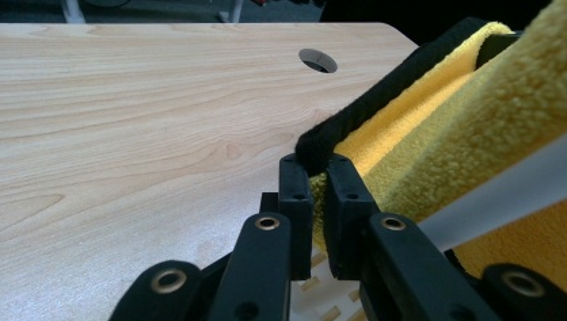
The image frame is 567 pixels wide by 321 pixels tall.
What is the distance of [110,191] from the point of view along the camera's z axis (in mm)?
170

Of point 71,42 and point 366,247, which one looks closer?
point 366,247

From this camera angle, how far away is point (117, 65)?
239 millimetres

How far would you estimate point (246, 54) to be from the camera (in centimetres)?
31.1

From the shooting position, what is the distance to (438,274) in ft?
0.18

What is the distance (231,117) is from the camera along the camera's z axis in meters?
0.24

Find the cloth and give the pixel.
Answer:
(470, 114)

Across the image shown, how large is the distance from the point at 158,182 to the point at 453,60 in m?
0.18

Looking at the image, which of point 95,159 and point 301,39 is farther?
point 301,39

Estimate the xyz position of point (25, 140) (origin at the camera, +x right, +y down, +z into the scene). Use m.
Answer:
(-0.153, -0.012, 0.173)

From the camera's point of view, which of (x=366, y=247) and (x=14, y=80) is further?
(x=14, y=80)

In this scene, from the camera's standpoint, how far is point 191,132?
0.22 meters

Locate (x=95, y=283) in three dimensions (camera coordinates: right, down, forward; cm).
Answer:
(-8.9, 5.9, 13.9)

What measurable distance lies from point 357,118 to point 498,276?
69 millimetres

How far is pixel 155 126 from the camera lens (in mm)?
211

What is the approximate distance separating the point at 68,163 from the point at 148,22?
1.51 metres

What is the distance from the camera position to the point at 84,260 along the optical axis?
0.469ft

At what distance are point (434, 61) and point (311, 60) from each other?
0.769 ft
